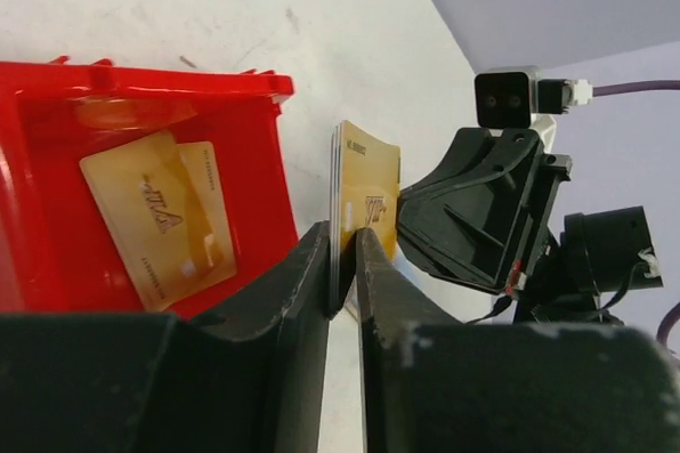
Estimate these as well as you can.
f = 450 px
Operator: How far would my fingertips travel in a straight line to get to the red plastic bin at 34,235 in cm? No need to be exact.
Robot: approximately 9 cm
